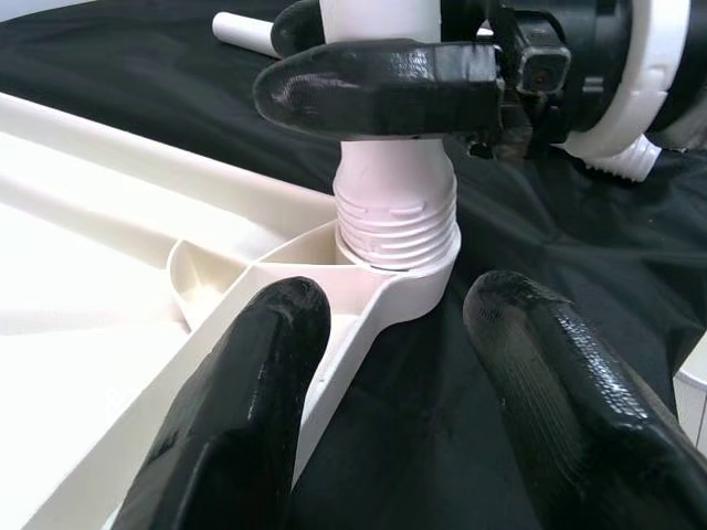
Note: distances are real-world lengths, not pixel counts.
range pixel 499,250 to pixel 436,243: 6.4 cm
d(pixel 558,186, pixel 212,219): 21.0 cm
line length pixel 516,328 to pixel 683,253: 20.9 cm
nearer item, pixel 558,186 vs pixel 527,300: Pixel 527,300
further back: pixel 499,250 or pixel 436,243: Pixel 499,250
